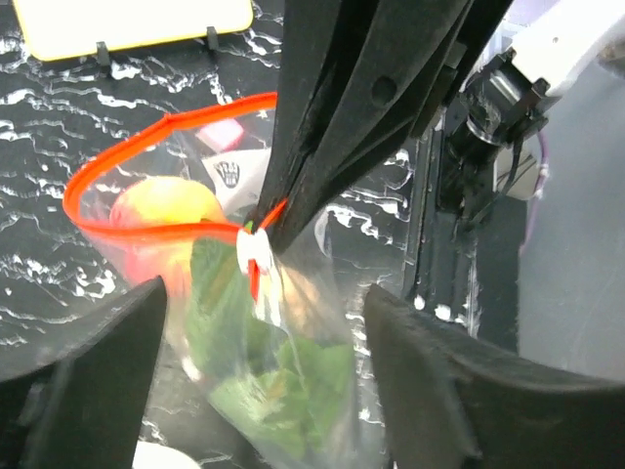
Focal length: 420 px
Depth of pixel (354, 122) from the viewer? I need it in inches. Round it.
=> Looks like 6 inches.
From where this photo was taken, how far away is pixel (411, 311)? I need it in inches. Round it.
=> 5 inches from the camera.
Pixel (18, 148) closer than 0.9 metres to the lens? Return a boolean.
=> True
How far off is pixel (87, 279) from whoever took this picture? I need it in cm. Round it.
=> The depth is 43 centimetres.
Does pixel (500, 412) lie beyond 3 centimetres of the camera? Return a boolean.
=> True
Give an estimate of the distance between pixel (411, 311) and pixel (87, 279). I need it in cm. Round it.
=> I'd say 41 centimetres.
